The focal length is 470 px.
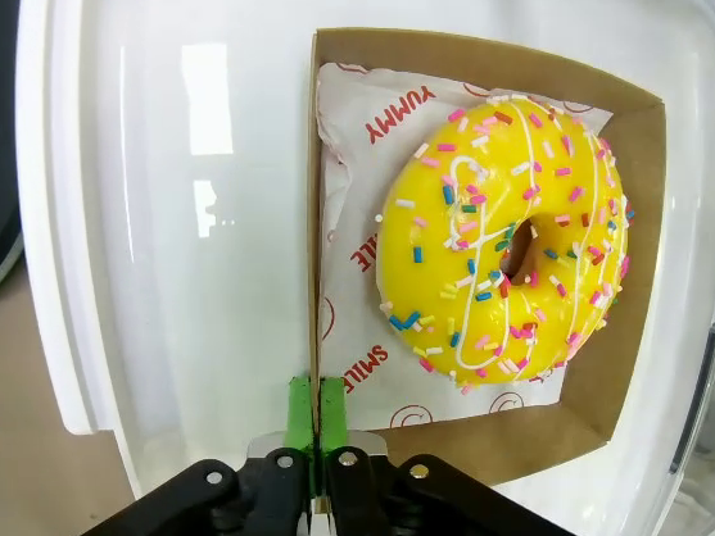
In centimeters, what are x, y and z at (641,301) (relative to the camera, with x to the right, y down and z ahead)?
(11.4, 1.4, 16.4)

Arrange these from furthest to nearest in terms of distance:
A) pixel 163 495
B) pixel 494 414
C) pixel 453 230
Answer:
pixel 494 414, pixel 453 230, pixel 163 495

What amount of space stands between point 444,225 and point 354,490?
72mm

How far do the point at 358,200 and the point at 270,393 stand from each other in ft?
0.248

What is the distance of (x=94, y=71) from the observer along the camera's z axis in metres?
0.127

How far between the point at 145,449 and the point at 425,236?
0.439ft

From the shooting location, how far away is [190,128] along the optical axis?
139mm

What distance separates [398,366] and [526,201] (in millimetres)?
74

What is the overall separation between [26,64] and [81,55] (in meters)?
0.019

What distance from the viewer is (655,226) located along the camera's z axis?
154mm

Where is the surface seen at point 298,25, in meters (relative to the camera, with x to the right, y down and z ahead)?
(-0.018, -0.078, 0.135)

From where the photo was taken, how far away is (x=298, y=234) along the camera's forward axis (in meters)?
0.151

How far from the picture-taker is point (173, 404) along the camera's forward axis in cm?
16.0

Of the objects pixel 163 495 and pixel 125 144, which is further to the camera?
pixel 125 144

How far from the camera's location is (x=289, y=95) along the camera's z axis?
0.139m

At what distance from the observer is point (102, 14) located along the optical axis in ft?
0.404

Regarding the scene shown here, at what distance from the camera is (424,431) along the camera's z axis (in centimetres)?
17.3

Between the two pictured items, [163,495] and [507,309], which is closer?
[163,495]

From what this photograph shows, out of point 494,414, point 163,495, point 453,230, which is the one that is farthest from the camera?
point 494,414

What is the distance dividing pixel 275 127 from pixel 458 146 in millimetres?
58

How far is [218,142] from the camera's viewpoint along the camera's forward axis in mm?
141

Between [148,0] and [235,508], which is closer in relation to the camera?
[235,508]

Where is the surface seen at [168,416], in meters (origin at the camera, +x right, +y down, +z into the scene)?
(-0.071, 0.056, 0.161)
